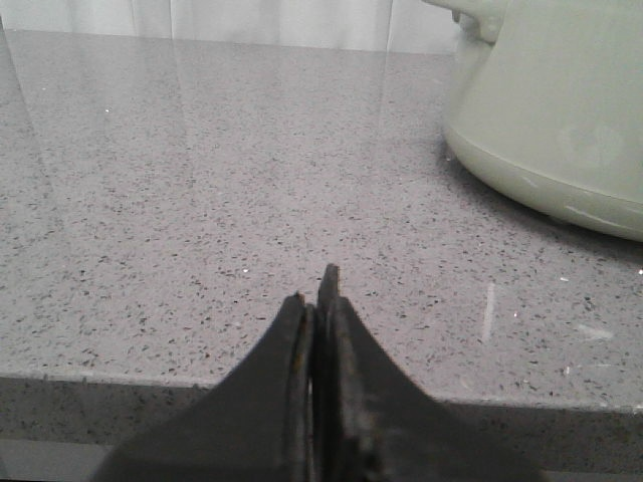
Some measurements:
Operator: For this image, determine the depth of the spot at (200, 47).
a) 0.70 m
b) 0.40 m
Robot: a
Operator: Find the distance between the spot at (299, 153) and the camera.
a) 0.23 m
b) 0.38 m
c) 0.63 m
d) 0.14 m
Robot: b
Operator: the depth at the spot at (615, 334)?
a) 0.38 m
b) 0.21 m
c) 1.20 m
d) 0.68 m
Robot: b
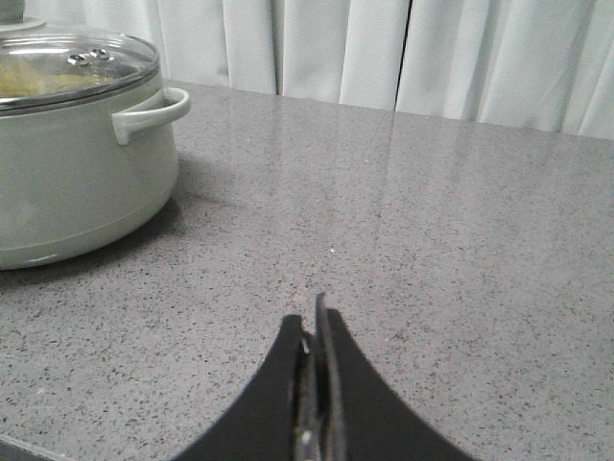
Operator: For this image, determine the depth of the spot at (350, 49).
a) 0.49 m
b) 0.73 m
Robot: b
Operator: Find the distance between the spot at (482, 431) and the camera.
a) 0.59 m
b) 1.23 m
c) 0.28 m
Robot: c
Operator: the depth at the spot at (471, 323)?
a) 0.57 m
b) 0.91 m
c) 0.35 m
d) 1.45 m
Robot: c
